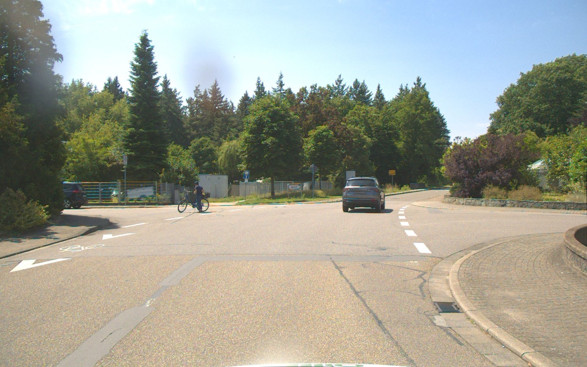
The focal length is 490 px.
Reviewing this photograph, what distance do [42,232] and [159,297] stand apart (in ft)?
34.5

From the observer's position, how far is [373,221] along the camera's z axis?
17657 millimetres

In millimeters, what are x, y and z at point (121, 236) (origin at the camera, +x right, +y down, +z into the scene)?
(-5196, 1564, 14520)

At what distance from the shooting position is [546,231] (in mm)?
14030

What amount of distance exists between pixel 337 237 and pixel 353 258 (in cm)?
305

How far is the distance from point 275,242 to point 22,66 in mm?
14090

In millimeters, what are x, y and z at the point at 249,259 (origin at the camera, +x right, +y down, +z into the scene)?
(-956, 1470, 9683)

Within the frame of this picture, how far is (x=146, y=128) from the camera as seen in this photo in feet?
135

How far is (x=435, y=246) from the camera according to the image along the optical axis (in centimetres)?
1130

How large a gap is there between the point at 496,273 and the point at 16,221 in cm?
1318

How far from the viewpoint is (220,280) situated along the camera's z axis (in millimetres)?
7579

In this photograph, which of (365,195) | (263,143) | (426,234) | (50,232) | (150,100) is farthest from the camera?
(263,143)

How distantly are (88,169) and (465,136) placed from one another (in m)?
30.6

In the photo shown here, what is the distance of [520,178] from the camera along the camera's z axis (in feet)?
118

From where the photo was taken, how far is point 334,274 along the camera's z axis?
26.8 feet

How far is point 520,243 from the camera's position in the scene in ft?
37.9

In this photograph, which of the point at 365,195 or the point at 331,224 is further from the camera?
the point at 365,195

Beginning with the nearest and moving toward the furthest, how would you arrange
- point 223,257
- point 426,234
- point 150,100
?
point 223,257
point 426,234
point 150,100

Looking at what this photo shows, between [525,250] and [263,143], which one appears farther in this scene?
[263,143]

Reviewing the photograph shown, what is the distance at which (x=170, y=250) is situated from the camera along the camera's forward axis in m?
10.9

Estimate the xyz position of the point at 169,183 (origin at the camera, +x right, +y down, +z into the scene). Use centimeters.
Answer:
(-1026, 20, 3932)

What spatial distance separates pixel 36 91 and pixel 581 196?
2642cm

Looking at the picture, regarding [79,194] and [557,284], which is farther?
[79,194]
